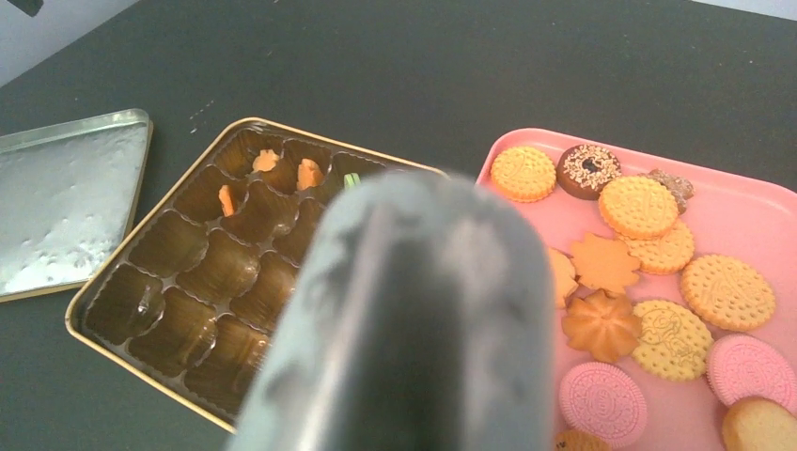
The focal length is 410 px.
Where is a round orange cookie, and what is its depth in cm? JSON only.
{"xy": [522, 169], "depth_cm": 30.4}
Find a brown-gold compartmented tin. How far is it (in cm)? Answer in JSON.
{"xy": [175, 309], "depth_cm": 23.7}
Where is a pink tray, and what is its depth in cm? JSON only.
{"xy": [740, 216], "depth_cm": 27.6}
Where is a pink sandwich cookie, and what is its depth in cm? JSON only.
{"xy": [601, 399], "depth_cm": 22.0}
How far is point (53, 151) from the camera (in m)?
0.388
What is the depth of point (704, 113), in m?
0.335
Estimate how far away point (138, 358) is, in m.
0.214
